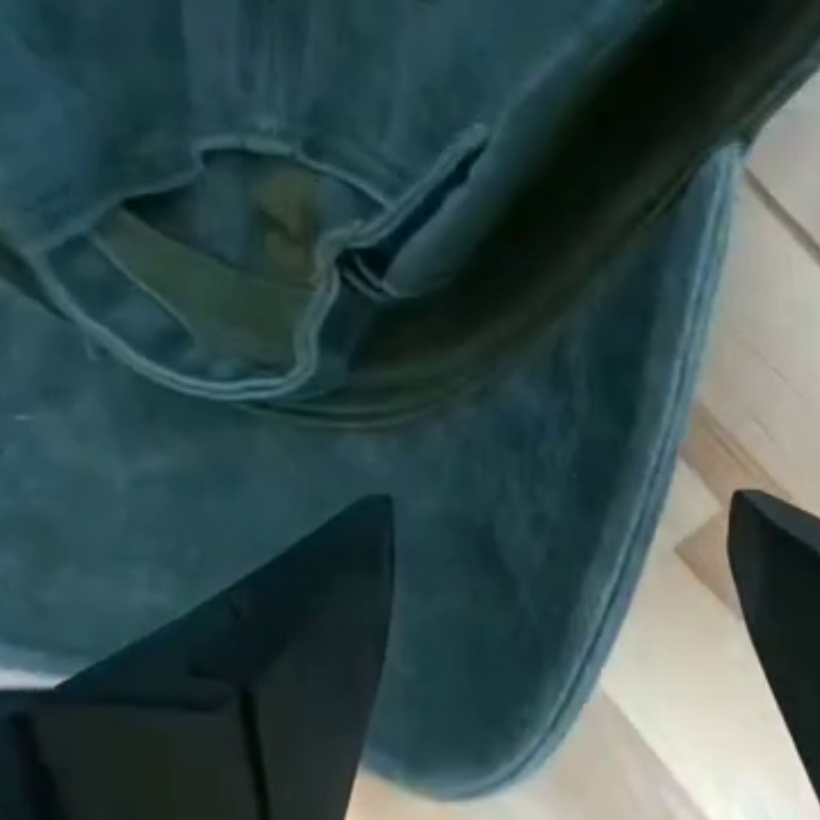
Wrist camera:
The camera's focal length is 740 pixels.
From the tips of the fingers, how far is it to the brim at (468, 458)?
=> 1.4 inches
